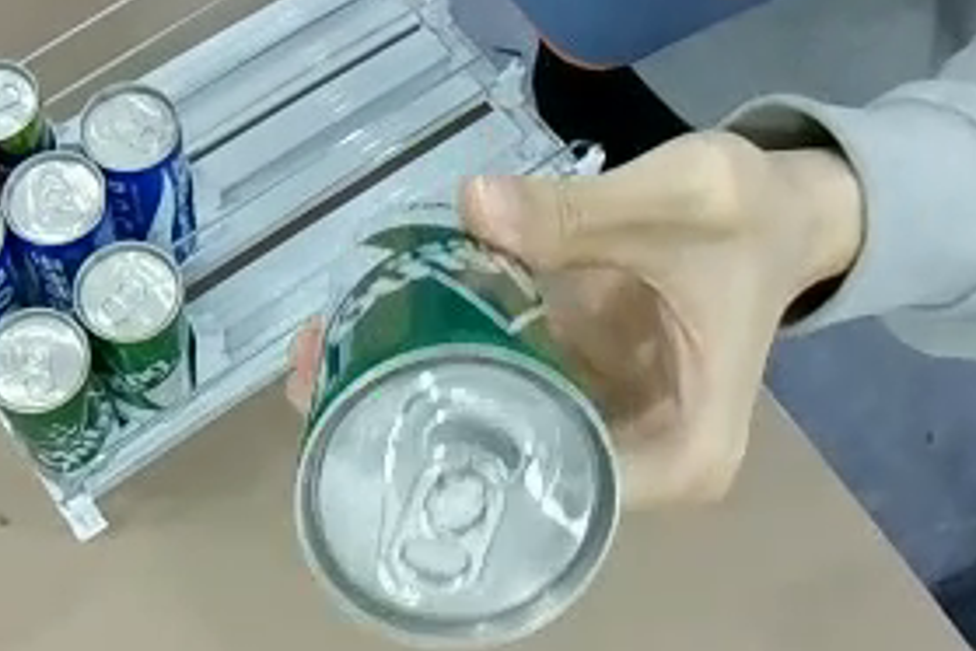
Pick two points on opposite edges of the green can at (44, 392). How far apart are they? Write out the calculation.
Real span ~ 4.7 cm
Opposite edges: (7, 421), (88, 360)
Span in the image = sqrt((88 - 7)**2 + (421 - 360)**2) = 101 px
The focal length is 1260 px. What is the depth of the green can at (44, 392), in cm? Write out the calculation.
Distance = focal length * real span / span in the image = 1260 * 4.7 / 101 = 58.6 cm
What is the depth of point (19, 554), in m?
0.683
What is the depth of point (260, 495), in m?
0.697
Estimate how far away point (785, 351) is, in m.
1.718
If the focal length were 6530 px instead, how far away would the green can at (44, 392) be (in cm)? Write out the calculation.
Distance = focal length * real span / span in the image = 6530 * 4.7 / 101 = 303.9 cm
